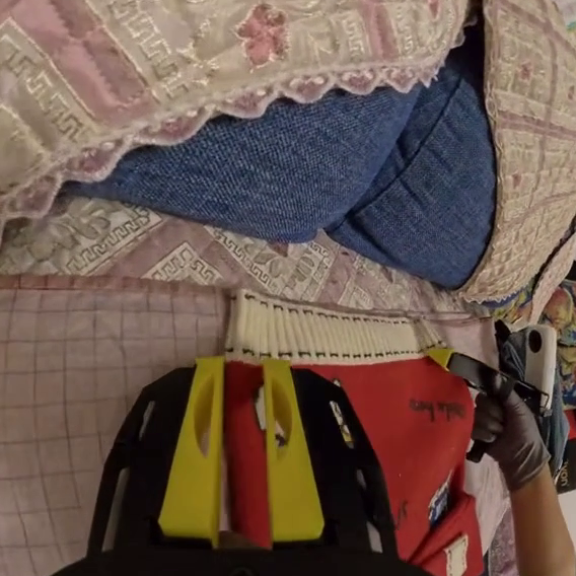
**how far away is the spot at 341,314 from the camera in this shot**
340 millimetres

**The spot at 54,442 and the spot at 425,528: which of them is farther from the lens?**
the spot at 425,528

**camera to the spot at 372,423 distance pls**
281 millimetres

**How far off is the spot at 108,234 from whoever took this picture?**
208 millimetres

**depth of the spot at 90,431**
130 millimetres

